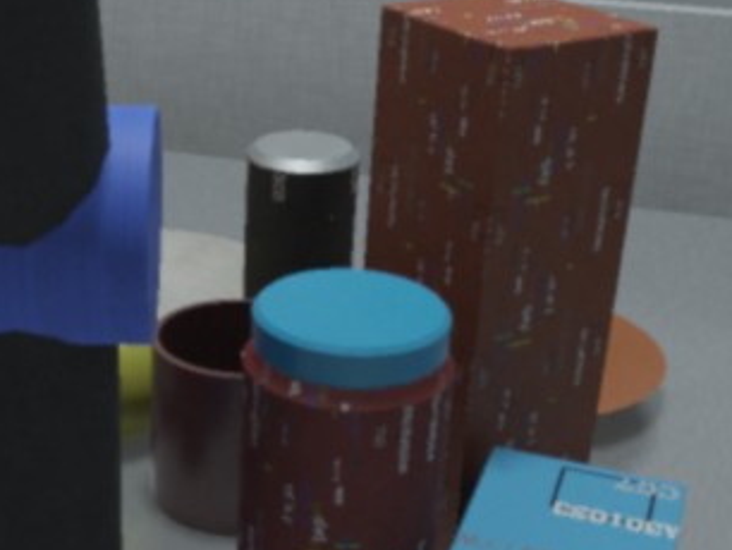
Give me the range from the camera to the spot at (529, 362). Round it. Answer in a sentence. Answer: The depth of the spot at (529, 362) is 54 centimeters.
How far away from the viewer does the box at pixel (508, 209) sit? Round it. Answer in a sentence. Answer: Seen from the camera, the box at pixel (508, 209) lies at a depth of 51 centimeters.
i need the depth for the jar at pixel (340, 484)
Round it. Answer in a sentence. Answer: Relative to the camera, the jar at pixel (340, 484) sits at a depth of 45 centimeters.
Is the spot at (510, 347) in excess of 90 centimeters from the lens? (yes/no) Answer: No.
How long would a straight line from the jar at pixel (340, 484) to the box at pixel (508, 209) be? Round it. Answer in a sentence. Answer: A string stretched from the jar at pixel (340, 484) to the box at pixel (508, 209) would measure 12 centimeters.
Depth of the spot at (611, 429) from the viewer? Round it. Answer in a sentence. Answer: The distance from the camera to the spot at (611, 429) is 70 centimeters.
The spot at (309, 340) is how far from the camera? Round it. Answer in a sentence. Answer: From the lens, the spot at (309, 340) is about 43 centimeters away.
